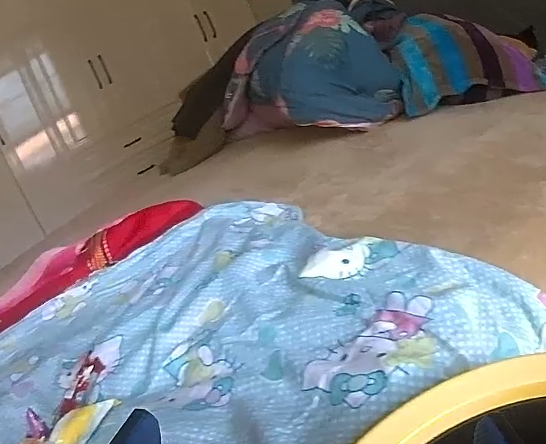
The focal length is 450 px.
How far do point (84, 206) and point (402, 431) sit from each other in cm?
289.2

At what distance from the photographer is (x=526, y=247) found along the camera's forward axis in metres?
0.388

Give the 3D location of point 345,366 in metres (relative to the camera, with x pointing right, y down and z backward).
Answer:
(0.052, 0.103, -0.304)

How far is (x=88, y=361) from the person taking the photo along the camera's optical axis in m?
0.477

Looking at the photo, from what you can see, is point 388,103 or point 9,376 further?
point 388,103

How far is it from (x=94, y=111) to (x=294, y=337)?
2763 millimetres

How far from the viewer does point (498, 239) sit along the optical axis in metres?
0.419

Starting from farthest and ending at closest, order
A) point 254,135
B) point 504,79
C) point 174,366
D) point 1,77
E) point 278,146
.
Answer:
point 1,77
point 254,135
point 278,146
point 504,79
point 174,366

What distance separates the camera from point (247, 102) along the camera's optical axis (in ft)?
5.430

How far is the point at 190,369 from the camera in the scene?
1.357ft

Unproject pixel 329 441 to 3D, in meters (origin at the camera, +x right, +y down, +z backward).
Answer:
(0.034, 0.135, -0.248)

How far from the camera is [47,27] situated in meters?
2.464

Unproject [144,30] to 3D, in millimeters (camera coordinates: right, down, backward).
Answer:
(-893, -1339, -2772)

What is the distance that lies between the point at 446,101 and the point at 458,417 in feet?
3.176

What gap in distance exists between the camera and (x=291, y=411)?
0.298m

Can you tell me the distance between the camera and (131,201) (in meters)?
1.597

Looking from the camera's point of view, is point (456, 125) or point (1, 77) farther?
point (1, 77)

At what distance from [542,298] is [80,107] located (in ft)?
9.500

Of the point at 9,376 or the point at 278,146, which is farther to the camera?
the point at 278,146

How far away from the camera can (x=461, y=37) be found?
999mm

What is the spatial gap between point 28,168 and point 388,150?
8.140 ft

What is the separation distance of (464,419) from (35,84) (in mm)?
2997

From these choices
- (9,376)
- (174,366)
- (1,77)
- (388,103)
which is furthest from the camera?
(1,77)
